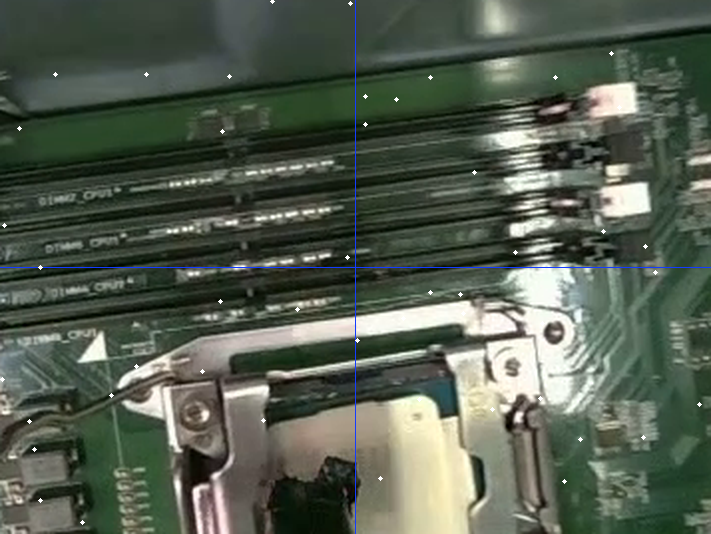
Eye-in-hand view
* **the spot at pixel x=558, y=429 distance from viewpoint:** 19.1 cm
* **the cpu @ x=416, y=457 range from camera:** 17.8 cm
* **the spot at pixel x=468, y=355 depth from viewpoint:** 18.0 cm
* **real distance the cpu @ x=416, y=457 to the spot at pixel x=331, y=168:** 6.6 cm
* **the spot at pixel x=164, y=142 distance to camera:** 17.0 cm
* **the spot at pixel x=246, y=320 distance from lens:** 17.6 cm
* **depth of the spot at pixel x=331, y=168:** 17.5 cm
